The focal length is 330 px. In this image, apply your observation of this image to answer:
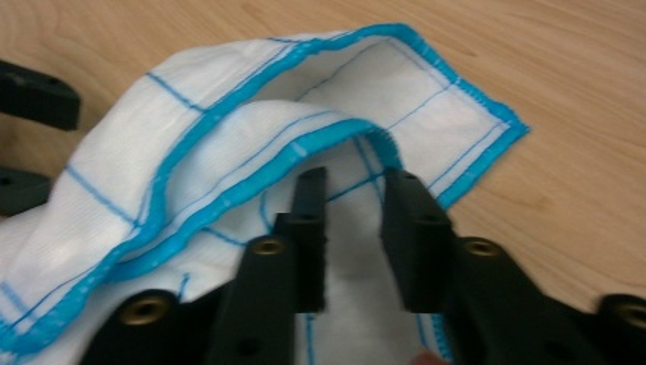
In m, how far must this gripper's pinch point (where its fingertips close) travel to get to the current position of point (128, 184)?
0.076

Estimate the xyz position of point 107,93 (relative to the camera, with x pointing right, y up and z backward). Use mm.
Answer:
(-122, 50, -187)

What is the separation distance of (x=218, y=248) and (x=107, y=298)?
3.5 cm

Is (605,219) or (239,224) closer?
(239,224)

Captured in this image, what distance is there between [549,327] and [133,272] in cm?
10.2

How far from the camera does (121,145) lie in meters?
0.119

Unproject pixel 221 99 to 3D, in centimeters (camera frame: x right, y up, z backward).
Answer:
(-3.5, 2.9, -11.5)

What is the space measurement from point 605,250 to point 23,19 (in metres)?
0.366

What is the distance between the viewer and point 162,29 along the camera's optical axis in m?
0.216

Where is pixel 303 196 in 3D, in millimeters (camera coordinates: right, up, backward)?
(-5, -4, -87)

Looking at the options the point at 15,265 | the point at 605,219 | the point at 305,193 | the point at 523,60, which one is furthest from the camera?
the point at 523,60

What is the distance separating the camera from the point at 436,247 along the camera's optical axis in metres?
0.073

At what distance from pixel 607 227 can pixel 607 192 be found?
0.017 meters

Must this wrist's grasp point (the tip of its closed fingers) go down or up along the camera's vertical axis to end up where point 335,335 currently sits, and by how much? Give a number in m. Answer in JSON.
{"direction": "down", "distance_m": 0.044}

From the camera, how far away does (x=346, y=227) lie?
111 millimetres

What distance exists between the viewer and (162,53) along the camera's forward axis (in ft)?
0.664

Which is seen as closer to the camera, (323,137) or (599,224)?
(323,137)

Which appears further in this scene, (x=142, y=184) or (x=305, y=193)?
(x=142, y=184)

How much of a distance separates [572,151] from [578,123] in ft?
0.059

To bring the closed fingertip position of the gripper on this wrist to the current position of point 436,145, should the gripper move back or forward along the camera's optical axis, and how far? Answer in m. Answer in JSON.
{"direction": "forward", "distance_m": 0.040}

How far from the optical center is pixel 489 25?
0.649ft

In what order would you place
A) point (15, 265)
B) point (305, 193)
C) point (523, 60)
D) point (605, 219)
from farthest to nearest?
point (523, 60)
point (605, 219)
point (15, 265)
point (305, 193)

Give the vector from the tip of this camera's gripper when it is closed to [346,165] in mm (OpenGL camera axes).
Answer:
(-1, 12, -1)

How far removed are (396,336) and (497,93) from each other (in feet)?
0.434

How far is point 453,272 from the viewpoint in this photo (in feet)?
0.227

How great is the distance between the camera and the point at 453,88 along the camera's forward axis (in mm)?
165

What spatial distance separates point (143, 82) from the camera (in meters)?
0.132
